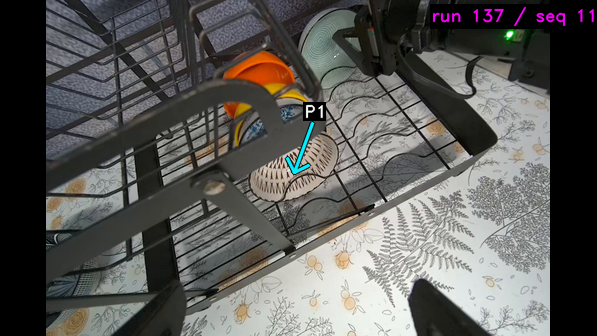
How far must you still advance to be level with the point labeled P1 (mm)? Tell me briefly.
218 millimeters ahead.
